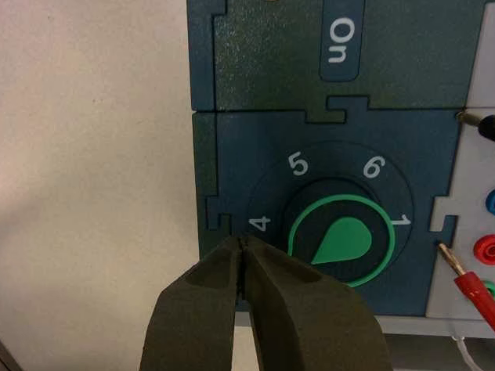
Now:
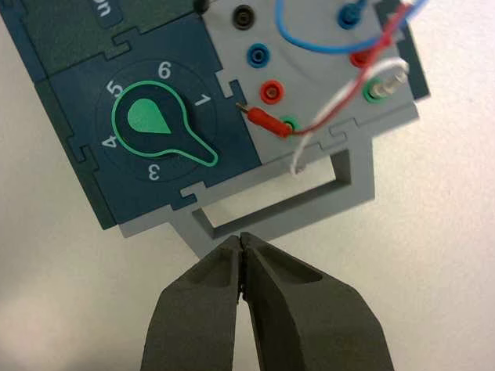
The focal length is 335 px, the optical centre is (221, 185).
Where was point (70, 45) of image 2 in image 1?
[265, 83]
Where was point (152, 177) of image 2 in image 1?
hidden
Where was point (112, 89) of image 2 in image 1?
[294, 163]
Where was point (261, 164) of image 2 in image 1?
[423, 316]
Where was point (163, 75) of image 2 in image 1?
[368, 172]
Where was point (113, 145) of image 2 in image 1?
[262, 228]
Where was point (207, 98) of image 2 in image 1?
[406, 221]
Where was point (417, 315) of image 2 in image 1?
out of view
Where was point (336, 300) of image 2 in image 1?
on the gripper
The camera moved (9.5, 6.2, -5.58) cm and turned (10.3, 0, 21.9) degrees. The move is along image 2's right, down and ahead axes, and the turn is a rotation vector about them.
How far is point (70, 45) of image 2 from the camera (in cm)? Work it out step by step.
Same point in image 1: (265, 83)
Lens distortion: small
Without the rotation = (265, 83) rotated by (-10.3, 0, -21.9) degrees = (235, 136)
Shift in x = 235 - 70 = 165 px
Pixels from centre = 235 - 221 = 14 px
Depth = (focal length * move right - pixels from centre * move ahead) / shift = (335 * 9.5 - 14 * (-5.58)) / 165 = (3182.5 - (-78.12)) / 165 = 3260.62 / 165 = 19.8 cm
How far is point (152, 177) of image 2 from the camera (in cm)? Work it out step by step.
Same point in image 1: hidden, so can't triangulate
Estimated depth ~ 20.6 cm
